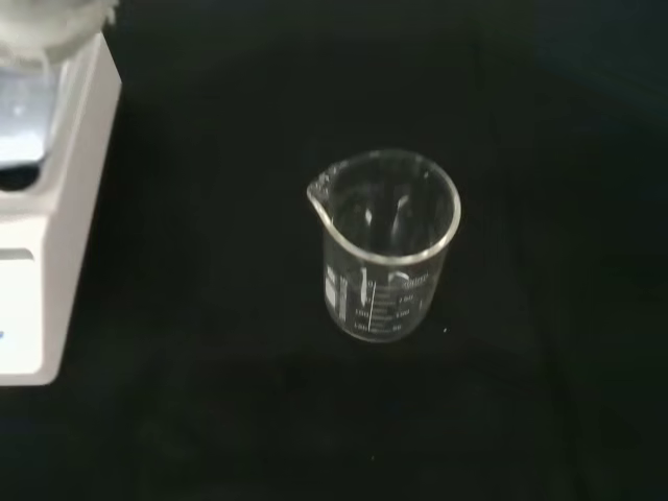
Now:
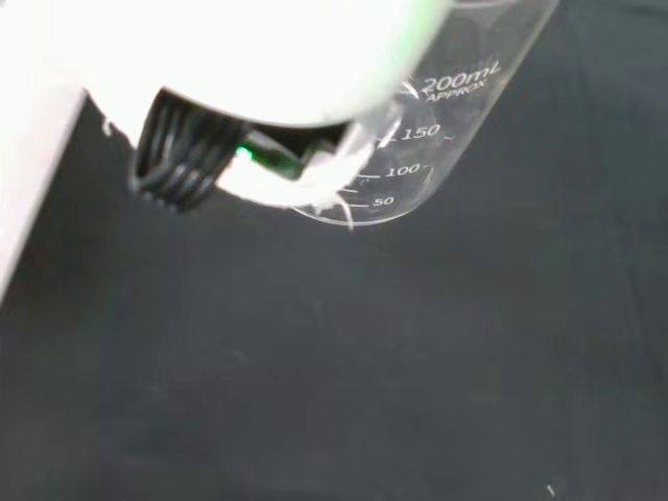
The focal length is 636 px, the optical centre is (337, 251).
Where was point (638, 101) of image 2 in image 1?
[519, 47]
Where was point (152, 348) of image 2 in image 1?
[180, 285]
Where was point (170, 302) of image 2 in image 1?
[187, 255]
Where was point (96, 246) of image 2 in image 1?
[133, 228]
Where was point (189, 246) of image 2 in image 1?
[193, 217]
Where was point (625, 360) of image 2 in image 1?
[501, 243]
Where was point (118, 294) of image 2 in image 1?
[153, 256]
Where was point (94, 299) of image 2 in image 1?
[138, 261]
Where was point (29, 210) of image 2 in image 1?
[87, 211]
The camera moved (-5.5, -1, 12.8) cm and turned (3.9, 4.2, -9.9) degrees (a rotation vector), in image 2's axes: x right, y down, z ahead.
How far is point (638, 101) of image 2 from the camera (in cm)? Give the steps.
Same point in image 1: (519, 47)
Lens distortion: small
Corrected for the turn = (519, 47) rotated by (-3.9, -4.2, 9.9) degrees = (494, 126)
Shift in x = 494 - 638 = -144 px
Pixels from centre = 494 - 337 = 157 px
Depth = (focal length * move right - pixels from centre * move ahead) / shift = (636 * (-5.5) - 157 * 12.8) / (-144) = (-3498 - 2009.6) / (-144) = -5507.6 / (-144) = 38.2 cm
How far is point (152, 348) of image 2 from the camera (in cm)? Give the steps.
Same point in image 1: (180, 285)
Lens distortion: small
Corrected for the turn = (180, 285) rotated by (-3.9, -4.2, 9.9) degrees = (121, 297)
Shift in y = 297 - 348 = -51 px
Pixels from centre = 297 - 251 = 46 px
Depth = (focal length * move down - pixels from centre * move ahead) / shift = (636 * (-1) - 46 * 12.8) / (-51) = (-636 - 588.8) / (-51) = -1224.8 / (-51) = 24.0 cm
